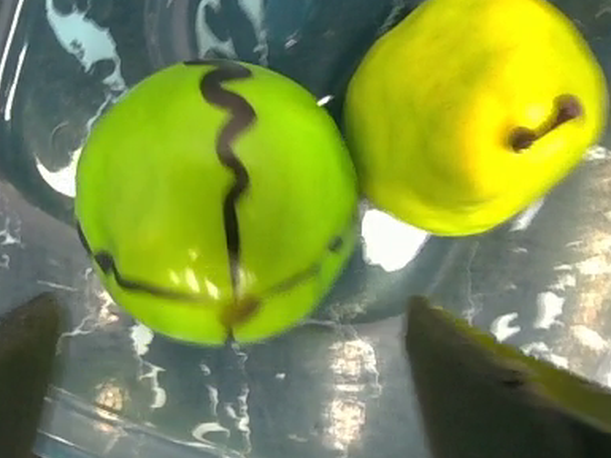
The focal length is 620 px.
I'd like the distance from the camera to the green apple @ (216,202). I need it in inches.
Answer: Close to 5.8 in.
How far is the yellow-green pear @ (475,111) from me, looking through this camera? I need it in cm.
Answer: 14.8 cm.
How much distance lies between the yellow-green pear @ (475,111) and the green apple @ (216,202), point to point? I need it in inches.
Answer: Straight line: 2.5 in.
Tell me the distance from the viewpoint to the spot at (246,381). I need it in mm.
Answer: 243 mm or so.
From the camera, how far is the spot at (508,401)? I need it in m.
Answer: That's 0.092 m.
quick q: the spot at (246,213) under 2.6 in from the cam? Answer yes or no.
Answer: No
